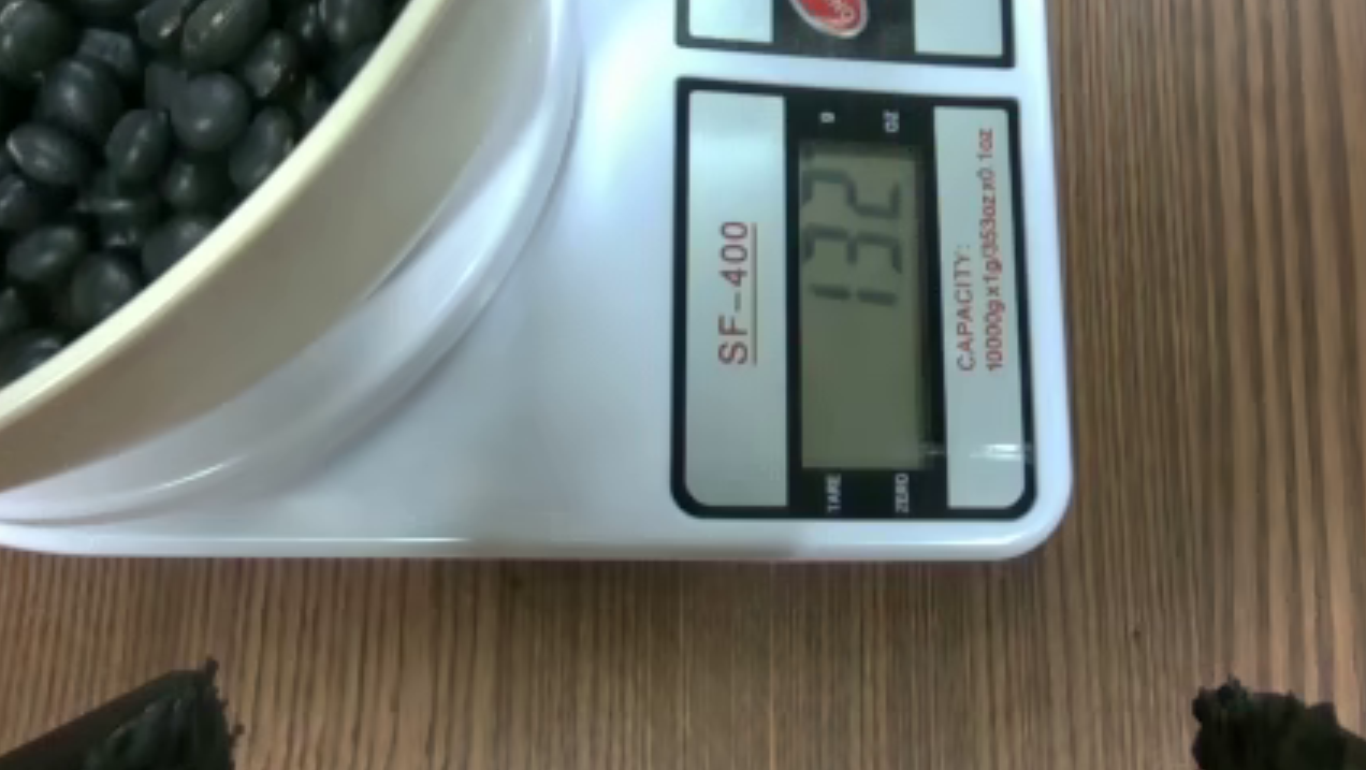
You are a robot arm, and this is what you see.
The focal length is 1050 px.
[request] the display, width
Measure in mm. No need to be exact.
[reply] 19 millimetres
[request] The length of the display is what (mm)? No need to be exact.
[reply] 51 millimetres
